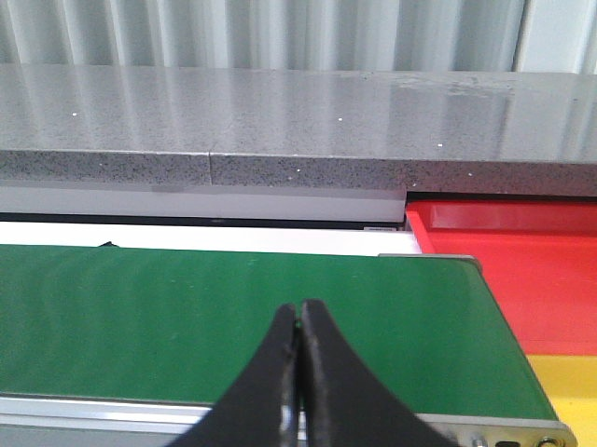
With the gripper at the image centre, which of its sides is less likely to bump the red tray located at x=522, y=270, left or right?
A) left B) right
A) left
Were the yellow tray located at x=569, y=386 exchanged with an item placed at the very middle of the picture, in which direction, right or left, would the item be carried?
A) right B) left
A) right
